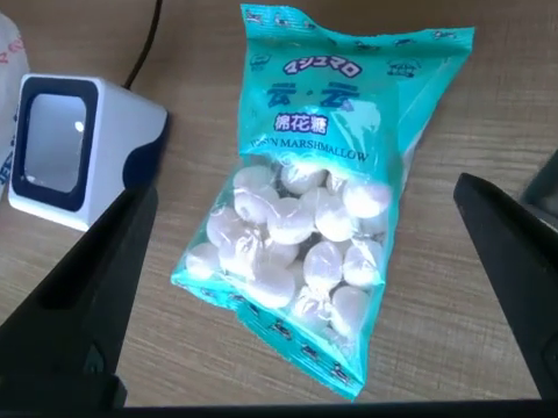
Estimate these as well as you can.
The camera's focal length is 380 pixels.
> Ignore everything else; how wide is the white barcode scanner at 88,127?
About 0.105 m
> Depth reading at the white barcode scanner at 88,127?
About 0.253 m
> Estimate depth: the bag at 288,253.
About 0.212 m
